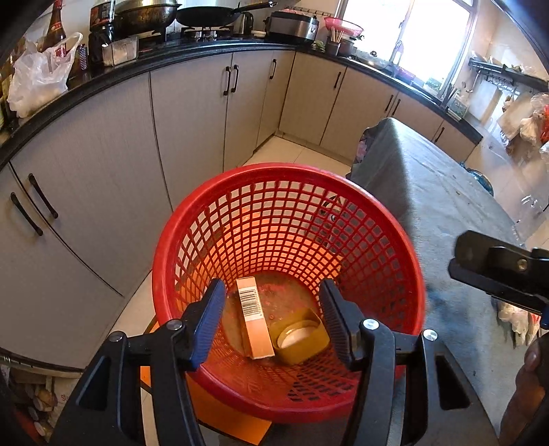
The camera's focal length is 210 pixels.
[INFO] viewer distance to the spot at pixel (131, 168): 19 inches
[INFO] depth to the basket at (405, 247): 6 inches
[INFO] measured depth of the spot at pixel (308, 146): 61 inches
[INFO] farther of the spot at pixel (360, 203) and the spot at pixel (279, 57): the spot at pixel (279, 57)
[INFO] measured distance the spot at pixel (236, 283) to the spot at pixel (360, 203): 7 inches
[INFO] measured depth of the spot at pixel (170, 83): 17 inches
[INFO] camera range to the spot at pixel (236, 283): 11 inches
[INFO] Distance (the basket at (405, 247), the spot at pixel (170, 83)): 25 inches
